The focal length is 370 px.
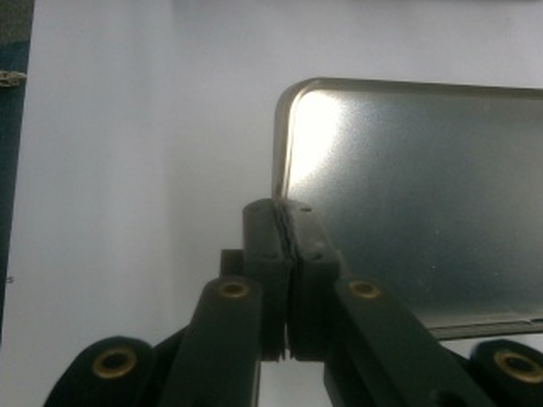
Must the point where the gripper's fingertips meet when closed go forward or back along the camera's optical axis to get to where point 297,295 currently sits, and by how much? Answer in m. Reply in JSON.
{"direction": "back", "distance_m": 0.040}

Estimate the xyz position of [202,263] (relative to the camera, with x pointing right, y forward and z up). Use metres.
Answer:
(-0.034, 0.182, -0.030)

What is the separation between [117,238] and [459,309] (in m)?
0.147

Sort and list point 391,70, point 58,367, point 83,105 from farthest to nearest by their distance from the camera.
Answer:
point 391,70 → point 83,105 → point 58,367

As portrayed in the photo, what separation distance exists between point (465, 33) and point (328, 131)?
0.805 ft

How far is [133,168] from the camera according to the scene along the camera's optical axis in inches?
7.52

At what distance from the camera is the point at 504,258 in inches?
4.28

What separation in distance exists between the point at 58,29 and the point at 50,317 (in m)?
0.168

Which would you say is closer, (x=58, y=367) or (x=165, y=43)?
(x=58, y=367)

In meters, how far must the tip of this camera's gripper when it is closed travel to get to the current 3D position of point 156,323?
0.092

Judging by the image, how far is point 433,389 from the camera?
49 mm

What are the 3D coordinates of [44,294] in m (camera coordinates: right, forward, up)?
(-0.105, 0.163, -0.042)

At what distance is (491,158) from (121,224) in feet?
0.514

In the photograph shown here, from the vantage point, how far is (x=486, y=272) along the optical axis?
0.354 ft

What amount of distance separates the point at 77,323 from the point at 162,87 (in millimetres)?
135

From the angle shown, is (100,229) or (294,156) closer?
(294,156)

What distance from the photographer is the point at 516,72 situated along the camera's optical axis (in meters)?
0.270

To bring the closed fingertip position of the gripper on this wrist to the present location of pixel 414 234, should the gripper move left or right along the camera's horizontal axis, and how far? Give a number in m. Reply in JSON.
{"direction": "right", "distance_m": 0.038}

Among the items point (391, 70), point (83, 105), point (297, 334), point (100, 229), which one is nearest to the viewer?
point (297, 334)

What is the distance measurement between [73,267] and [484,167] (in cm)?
17.0

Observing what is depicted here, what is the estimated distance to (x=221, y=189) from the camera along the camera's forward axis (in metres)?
0.197

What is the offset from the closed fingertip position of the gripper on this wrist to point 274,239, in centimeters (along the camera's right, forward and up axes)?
(0.1, -3.4, -0.1)

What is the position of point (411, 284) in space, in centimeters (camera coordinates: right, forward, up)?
(3.8, 10.5, -2.2)

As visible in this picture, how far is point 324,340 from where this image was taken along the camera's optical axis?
2.91 inches

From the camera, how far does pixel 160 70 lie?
215mm

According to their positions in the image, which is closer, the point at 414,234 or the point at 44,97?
the point at 414,234

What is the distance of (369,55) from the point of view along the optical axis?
0.821 ft
